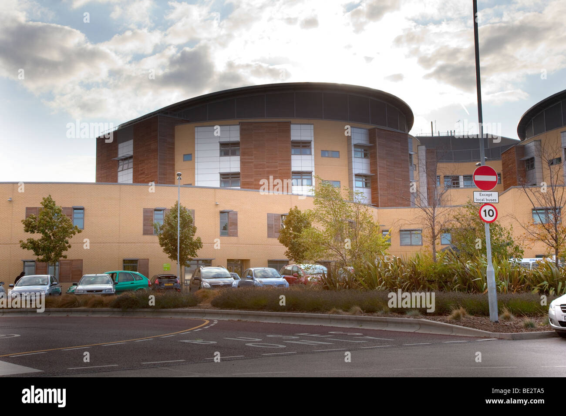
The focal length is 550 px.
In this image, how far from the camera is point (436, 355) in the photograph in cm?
954

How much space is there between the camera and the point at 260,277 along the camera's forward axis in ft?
88.5

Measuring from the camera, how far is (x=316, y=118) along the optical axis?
64.6m

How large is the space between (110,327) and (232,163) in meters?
48.3

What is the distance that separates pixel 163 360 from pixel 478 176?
920 centimetres

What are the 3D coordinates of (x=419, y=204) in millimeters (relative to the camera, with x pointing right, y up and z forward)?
(10725, 290, 43156)

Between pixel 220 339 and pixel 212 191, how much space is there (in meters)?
36.4

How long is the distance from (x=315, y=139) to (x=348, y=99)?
726 cm

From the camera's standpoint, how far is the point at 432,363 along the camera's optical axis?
855cm

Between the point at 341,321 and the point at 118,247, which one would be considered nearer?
the point at 341,321

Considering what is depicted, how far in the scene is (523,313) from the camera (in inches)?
575

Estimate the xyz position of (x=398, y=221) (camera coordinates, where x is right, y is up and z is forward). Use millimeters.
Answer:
(12142, -1446, 58094)

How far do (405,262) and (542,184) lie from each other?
2673cm

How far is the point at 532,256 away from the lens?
48.7 meters

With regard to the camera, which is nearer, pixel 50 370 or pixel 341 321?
pixel 50 370

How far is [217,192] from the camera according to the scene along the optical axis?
48.5 meters

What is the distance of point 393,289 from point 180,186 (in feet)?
104

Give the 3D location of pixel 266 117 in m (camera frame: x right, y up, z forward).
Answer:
(-1.97, 10.64, 64.88)

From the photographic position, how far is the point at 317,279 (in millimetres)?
21828

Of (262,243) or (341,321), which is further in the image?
(262,243)

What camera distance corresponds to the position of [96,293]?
83.6 feet
